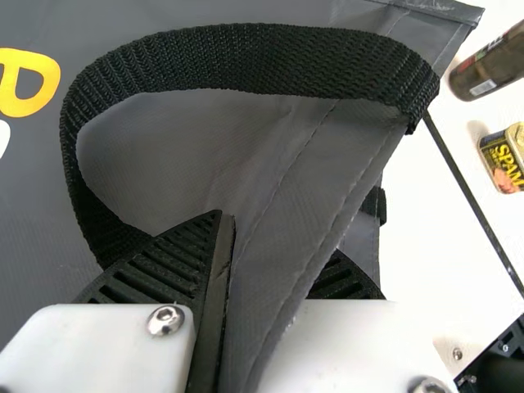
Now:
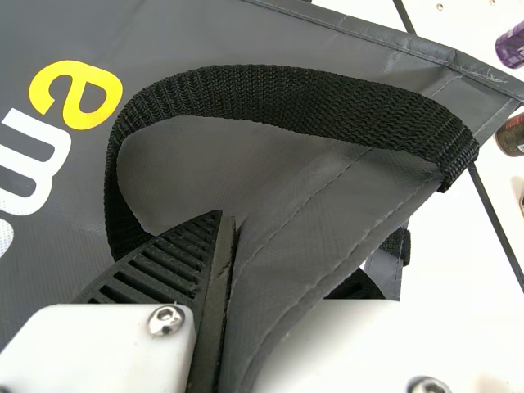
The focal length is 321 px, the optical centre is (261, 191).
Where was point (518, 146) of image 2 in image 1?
[471, 90]
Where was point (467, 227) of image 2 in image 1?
[426, 176]
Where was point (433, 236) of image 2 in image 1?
[392, 189]
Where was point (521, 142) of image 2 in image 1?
[473, 85]
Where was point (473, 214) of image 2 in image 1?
[432, 163]
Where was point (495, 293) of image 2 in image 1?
[459, 237]
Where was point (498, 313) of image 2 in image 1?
[462, 257]
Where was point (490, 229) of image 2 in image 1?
[449, 176]
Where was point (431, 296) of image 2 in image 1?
[395, 248]
